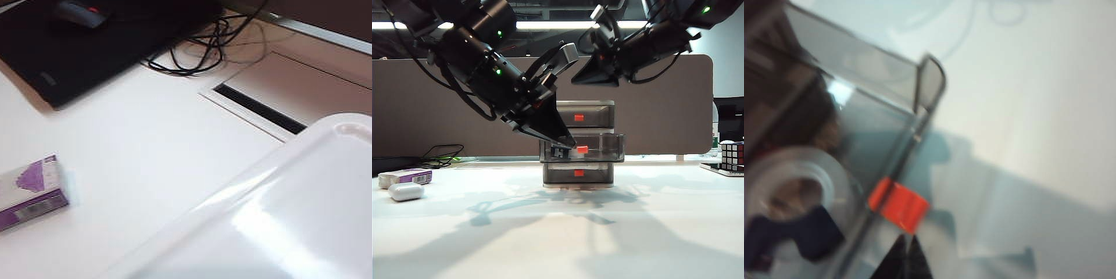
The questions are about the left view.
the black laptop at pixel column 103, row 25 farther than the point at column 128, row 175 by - 22.4 cm
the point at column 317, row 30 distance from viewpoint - 56.2 cm
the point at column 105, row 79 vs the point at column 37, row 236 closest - the point at column 37, row 236
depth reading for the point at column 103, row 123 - 52.3 cm
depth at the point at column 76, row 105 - 56.7 cm
